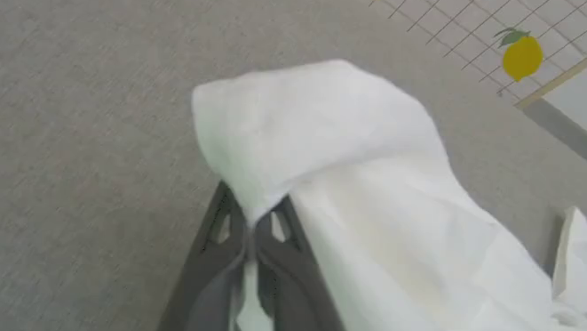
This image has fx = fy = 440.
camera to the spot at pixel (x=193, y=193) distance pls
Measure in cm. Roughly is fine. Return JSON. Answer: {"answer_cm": 22}
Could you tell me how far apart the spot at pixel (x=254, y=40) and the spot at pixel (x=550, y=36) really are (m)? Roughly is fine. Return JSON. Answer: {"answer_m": 0.78}
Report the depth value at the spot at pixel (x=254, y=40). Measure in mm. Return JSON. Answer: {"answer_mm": 290}
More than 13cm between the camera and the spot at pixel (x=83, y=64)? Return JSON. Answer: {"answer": true}
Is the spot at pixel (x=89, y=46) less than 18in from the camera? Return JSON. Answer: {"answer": true}
